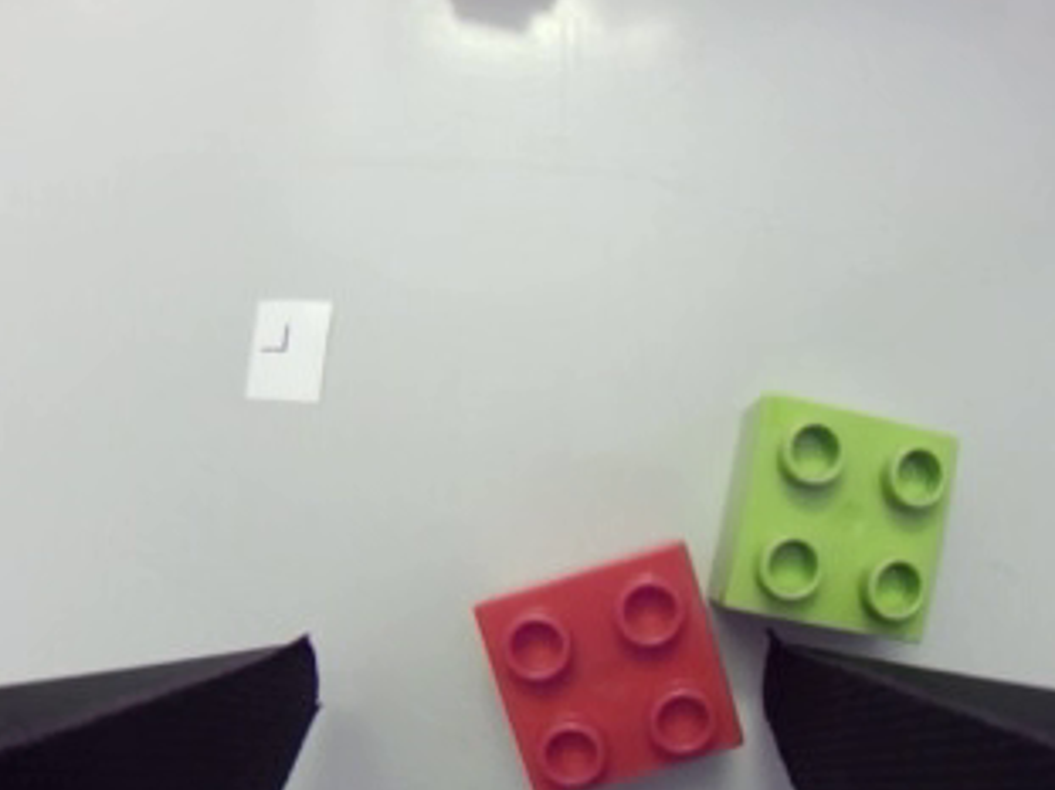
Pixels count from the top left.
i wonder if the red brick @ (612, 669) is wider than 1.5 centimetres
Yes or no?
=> Yes
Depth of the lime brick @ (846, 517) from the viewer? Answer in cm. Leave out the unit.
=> 10.2
